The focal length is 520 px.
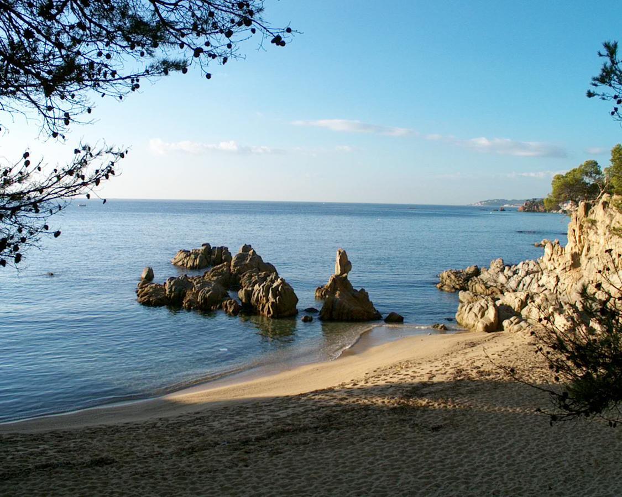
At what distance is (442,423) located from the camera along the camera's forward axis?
517 inches

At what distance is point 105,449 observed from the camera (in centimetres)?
1202

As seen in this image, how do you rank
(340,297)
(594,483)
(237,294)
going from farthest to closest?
1. (237,294)
2. (340,297)
3. (594,483)

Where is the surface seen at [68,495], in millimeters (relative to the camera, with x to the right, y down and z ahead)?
(-4317, 4411, 9273)

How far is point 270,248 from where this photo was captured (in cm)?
7688

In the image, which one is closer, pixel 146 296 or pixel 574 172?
pixel 146 296

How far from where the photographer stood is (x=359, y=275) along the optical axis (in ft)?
172

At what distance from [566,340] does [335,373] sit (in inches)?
606

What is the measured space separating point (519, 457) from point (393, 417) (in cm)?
358

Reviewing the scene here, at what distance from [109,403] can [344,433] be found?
32.4 feet

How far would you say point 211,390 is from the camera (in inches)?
769

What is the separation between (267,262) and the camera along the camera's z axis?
6225 cm

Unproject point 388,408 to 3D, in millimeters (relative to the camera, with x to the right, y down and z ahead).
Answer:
(2164, 4490, 14539)

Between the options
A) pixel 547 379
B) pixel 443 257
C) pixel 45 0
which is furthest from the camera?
pixel 443 257

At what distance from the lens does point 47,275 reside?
4803cm

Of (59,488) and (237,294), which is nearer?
(59,488)

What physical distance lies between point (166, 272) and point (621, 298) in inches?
2033

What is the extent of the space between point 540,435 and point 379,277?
39124mm

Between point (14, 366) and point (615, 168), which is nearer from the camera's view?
point (14, 366)

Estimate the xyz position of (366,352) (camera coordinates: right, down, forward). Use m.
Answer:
(2.70, 5.04, 25.17)

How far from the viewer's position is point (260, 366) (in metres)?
23.5

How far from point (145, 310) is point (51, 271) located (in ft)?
70.9

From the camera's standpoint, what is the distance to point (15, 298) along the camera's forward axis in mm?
37531
